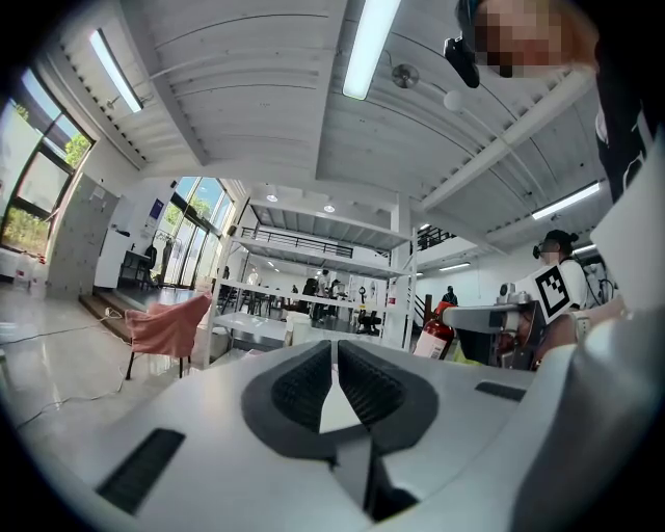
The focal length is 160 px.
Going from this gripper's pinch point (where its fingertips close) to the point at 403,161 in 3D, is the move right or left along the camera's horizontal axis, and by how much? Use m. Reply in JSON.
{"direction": "right", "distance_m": 0.960}

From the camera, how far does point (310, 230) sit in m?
2.017

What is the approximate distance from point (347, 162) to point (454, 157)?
4.818 ft

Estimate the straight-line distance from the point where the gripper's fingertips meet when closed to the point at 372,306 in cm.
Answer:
147.6

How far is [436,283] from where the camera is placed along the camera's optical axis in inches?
204.76

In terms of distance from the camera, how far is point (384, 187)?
2.396 m

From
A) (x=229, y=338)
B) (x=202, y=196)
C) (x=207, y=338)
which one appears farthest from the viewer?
(x=202, y=196)

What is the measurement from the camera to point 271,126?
1.519 metres

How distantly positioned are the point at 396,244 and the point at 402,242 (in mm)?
126

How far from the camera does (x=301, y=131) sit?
1.596 meters

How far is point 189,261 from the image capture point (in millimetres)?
4447

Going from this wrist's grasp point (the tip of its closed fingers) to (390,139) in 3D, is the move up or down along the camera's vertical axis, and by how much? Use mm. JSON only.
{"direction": "up", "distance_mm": 1578}

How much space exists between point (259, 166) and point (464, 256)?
594.7cm

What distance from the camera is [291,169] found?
7.209 feet

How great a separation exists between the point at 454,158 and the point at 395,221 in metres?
1.269

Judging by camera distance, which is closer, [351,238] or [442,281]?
[351,238]

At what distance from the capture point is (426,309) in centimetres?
443.0

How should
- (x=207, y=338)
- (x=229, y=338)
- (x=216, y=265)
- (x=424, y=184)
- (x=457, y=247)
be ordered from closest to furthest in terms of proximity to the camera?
(x=207, y=338) < (x=229, y=338) < (x=424, y=184) < (x=457, y=247) < (x=216, y=265)

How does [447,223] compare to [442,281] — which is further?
[442,281]

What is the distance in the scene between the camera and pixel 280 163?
2177 mm

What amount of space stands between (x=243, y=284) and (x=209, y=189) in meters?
6.009

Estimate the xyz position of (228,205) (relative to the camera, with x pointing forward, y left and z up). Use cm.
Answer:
(637.1, 495.5, 286.8)

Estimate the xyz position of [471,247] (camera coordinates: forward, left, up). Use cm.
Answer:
(317.8, -346.5, 44.8)

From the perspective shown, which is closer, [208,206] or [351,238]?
[351,238]

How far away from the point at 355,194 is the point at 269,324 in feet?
7.170

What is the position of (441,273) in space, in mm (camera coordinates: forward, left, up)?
(5109, -3976, -300)

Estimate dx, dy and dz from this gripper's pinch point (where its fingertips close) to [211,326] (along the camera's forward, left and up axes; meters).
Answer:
(1.082, 1.134, -0.516)
